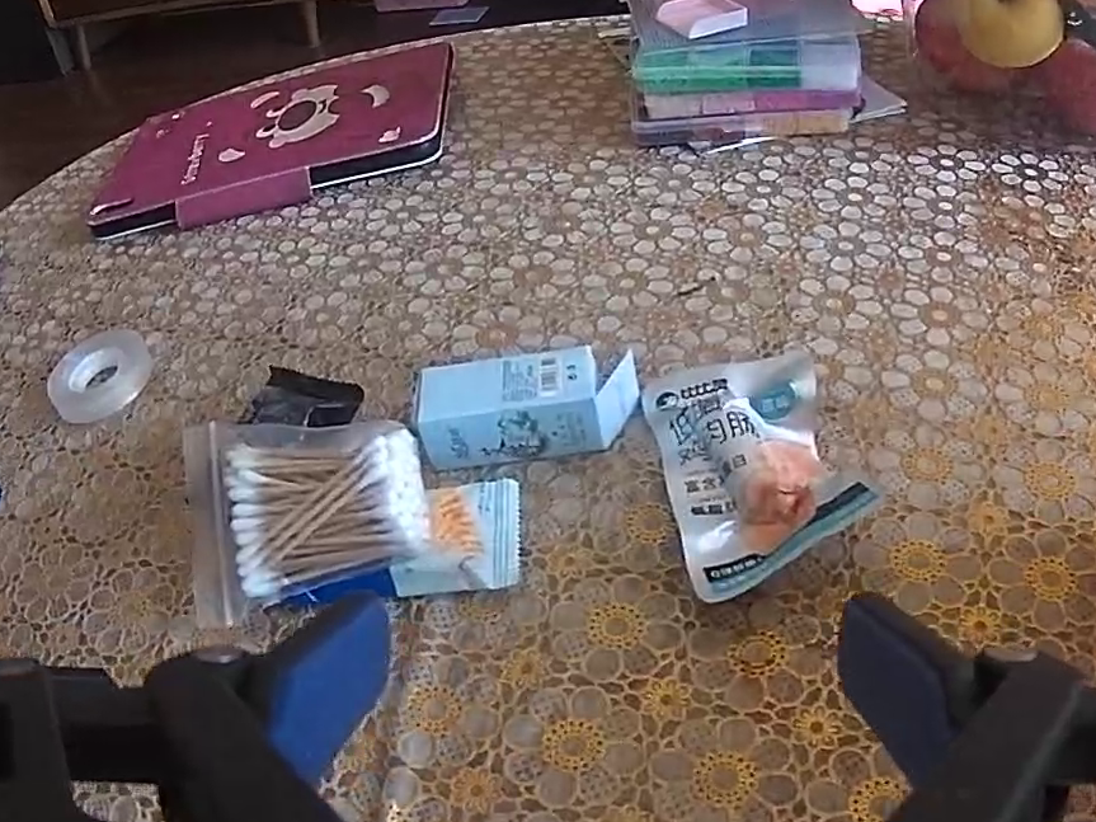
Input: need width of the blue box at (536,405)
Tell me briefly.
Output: I'd estimate 1.6 in.
